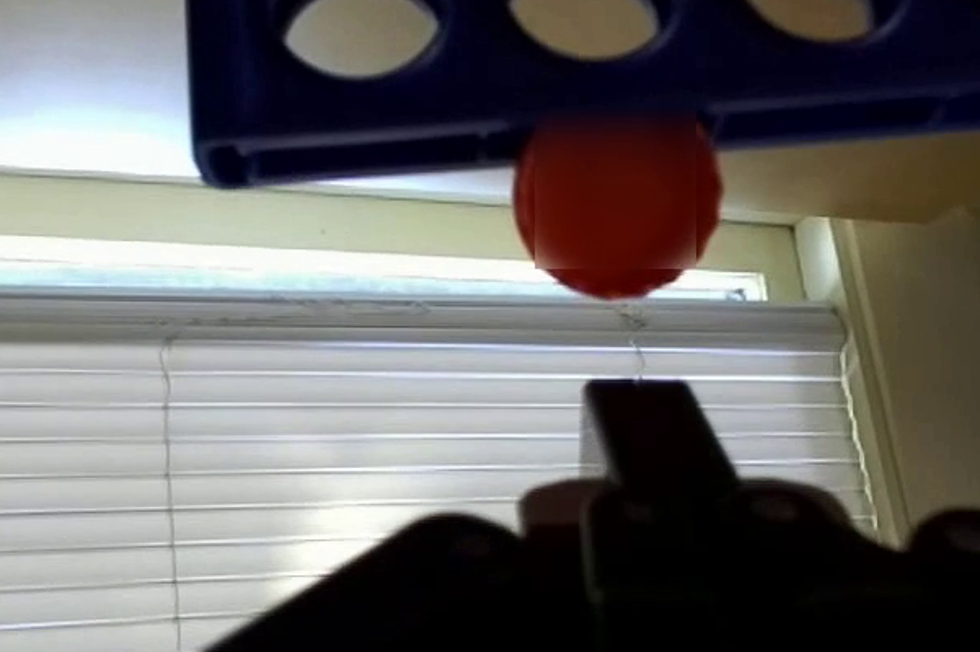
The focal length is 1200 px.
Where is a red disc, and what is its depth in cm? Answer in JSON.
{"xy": [613, 178], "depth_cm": 17.1}
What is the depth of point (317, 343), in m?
0.782
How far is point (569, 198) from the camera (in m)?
0.172
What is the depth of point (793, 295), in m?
0.896
